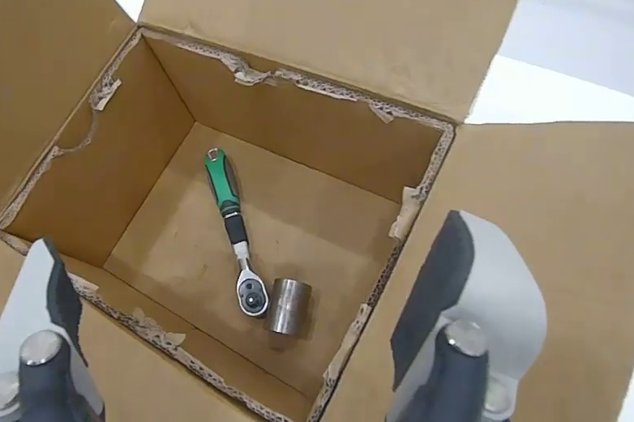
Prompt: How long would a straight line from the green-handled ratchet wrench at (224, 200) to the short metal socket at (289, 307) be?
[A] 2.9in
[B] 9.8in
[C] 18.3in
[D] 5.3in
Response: D

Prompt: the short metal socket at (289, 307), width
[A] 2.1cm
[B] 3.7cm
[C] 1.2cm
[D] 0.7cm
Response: B

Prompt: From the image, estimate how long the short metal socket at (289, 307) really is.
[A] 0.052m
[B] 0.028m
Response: A

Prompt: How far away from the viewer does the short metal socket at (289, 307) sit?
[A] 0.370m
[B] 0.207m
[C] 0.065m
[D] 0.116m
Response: A

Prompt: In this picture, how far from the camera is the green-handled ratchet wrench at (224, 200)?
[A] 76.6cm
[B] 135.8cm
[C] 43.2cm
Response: C

